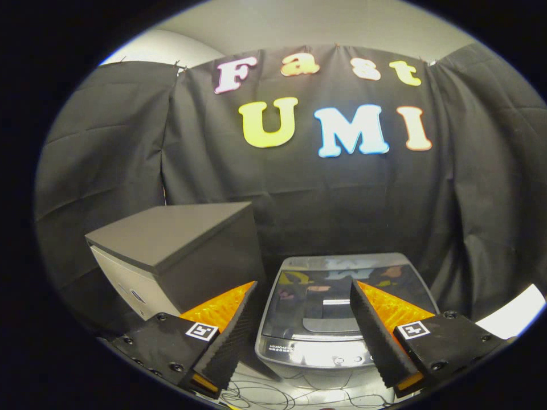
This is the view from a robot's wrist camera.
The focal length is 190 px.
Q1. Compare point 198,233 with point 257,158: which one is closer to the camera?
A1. point 198,233

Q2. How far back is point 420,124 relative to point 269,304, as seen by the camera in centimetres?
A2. 30.6

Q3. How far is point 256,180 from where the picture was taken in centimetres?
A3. 98.8

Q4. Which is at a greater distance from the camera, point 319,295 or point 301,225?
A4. point 301,225

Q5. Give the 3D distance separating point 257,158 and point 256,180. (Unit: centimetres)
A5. 13.7

